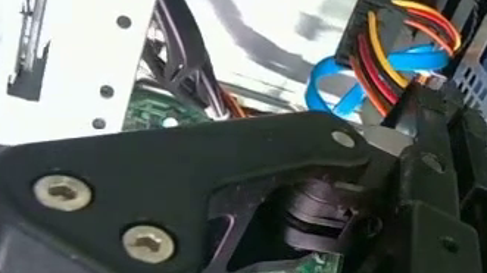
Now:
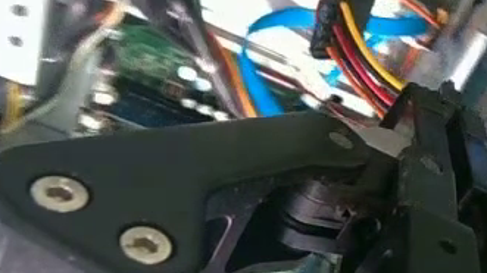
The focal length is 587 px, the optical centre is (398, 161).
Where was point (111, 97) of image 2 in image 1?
hidden
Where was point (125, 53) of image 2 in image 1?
hidden
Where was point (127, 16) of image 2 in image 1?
hidden
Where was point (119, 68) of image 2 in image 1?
hidden
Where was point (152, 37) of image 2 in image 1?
hidden
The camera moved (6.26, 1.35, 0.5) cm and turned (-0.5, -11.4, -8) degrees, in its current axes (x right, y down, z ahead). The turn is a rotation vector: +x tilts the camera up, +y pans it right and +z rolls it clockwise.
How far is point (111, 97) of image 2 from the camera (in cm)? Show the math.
Match in image 1: hidden, so can't triangulate
Estimated depth ≈ 31.5 cm
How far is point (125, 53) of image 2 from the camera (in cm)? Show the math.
Match in image 1: hidden, so can't triangulate
Estimated depth ≈ 32.1 cm
